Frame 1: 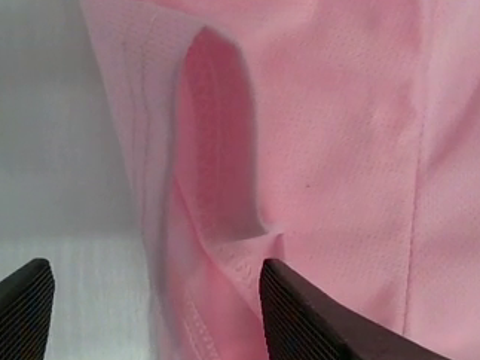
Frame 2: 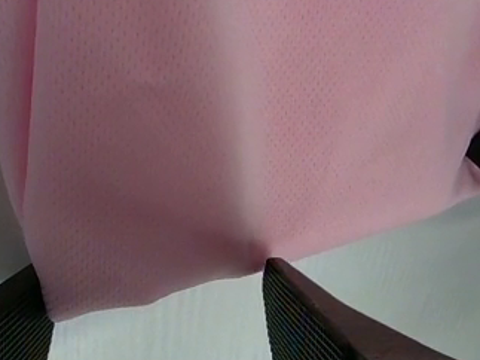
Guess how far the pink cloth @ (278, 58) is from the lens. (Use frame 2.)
5.4 inches
